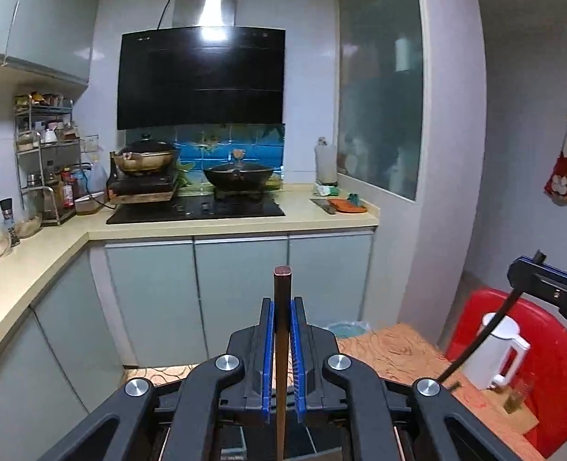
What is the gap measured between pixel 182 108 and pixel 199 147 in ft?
0.82

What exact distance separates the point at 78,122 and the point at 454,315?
2.76 meters

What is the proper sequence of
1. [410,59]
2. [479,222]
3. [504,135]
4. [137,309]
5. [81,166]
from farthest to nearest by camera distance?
[479,222], [504,135], [81,166], [137,309], [410,59]

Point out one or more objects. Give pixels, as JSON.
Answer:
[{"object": "red chair", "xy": [557, 376]}, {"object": "brown chopstick", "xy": [281, 376]}]

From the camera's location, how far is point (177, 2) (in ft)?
3.52

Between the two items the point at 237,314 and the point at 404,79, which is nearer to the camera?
the point at 404,79

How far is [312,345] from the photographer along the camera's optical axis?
9.2 centimetres

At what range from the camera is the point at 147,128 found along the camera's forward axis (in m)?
1.34

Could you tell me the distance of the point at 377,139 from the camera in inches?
45.58

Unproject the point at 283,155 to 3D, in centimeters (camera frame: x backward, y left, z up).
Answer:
(-157.2, -0.2, 41.8)

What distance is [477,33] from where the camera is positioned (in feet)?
2.35

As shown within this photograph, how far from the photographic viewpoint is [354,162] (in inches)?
55.43

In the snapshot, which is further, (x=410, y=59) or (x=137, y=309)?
(x=137, y=309)

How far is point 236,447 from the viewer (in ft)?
0.73

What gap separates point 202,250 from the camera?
105.8cm

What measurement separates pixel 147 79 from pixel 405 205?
1299 mm

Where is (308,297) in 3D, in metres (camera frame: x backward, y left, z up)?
(-1.239, -0.110, -0.296)

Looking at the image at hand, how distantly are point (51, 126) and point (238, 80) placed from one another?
94.5 cm
